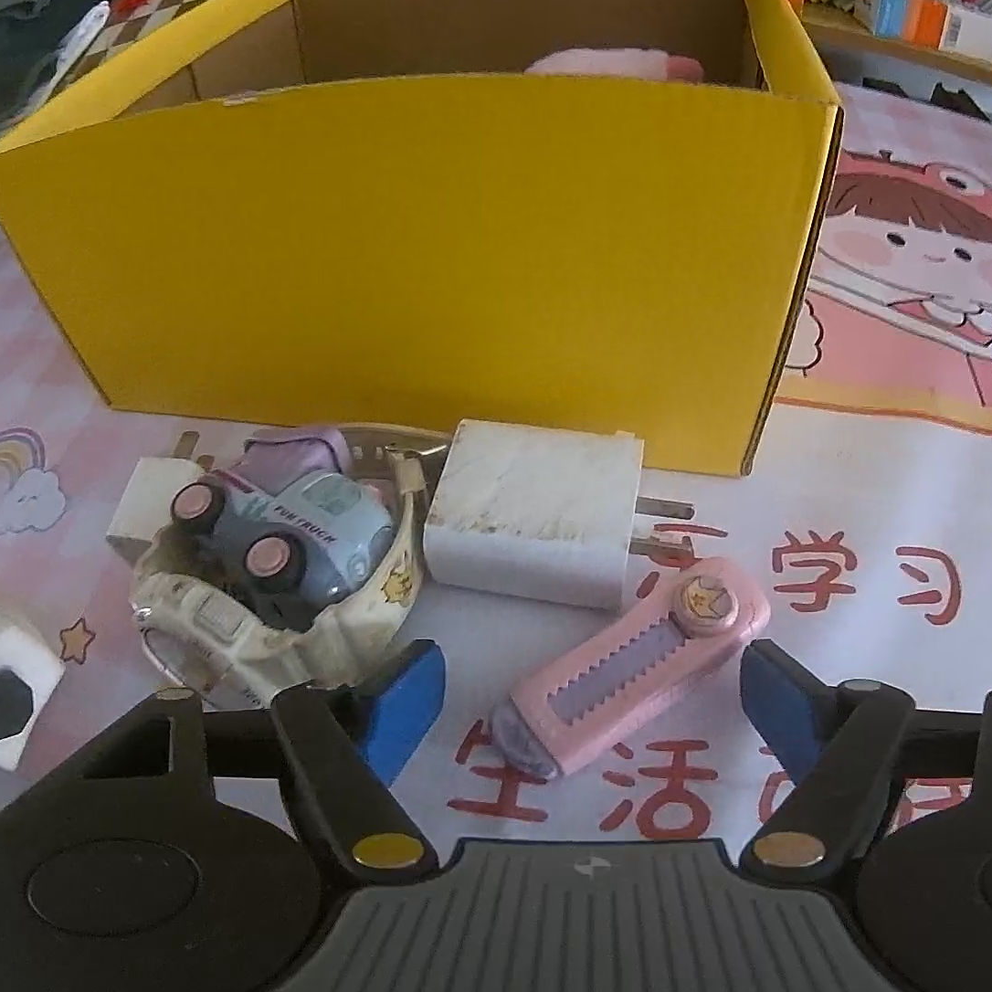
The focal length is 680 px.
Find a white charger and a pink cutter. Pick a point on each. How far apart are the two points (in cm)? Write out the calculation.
White charger: at (531, 514), depth ≈ 16.5 cm
Pink cutter: at (607, 688), depth ≈ 15.3 cm
Difference across the image ≈ 4.4 cm
Depth difference = 16.5 - 15.3 = 1.2 cm
Distance = √(difference across the image² + depth difference²) = √(4.4² + 1.2²) = 4.6 cm
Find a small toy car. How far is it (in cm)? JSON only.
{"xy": [288, 531], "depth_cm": 14.4}
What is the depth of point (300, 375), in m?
0.19
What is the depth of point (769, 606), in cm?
16.7
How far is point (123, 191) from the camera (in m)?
0.14
